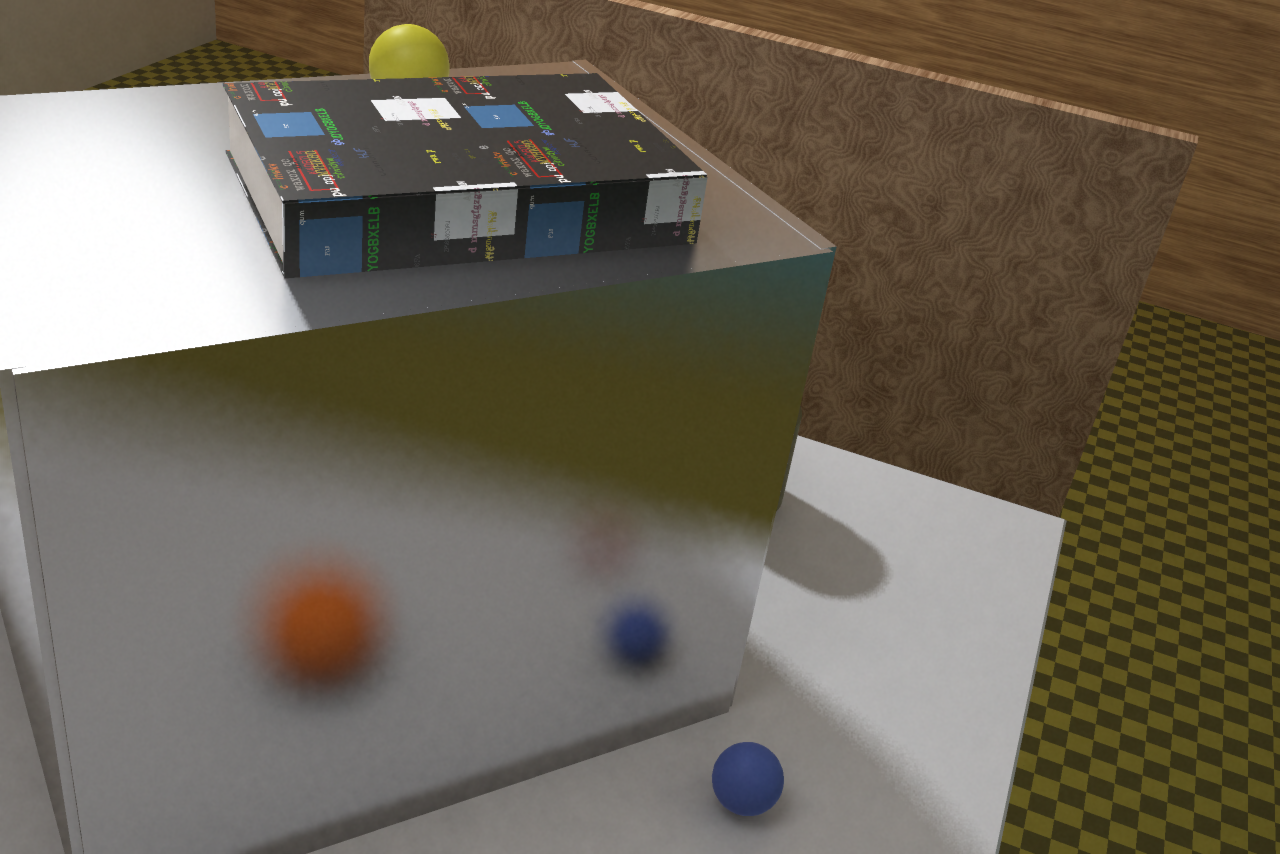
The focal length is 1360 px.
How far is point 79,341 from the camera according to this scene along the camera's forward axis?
1.650 feet

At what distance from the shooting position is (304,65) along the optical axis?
164.80 inches

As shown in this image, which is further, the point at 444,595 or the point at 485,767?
the point at 485,767

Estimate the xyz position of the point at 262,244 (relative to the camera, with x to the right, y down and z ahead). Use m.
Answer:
(-0.162, -0.078, 0.584)

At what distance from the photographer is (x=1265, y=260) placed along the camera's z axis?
11.044 feet

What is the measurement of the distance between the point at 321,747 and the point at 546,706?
0.412ft

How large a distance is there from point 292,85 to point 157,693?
0.944 feet

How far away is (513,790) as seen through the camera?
74.9 centimetres

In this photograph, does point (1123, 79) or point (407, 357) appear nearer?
point (407, 357)

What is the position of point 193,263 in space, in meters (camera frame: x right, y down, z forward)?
(-0.185, -0.068, 0.563)

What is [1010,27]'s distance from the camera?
10.957ft

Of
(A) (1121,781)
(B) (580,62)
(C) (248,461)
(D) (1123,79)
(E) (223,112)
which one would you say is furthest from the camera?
(D) (1123,79)

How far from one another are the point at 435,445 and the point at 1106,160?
2.419 ft

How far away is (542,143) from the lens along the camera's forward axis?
62.8cm

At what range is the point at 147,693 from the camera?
58.8 centimetres

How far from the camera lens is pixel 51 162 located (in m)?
0.625

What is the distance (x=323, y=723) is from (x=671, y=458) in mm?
211
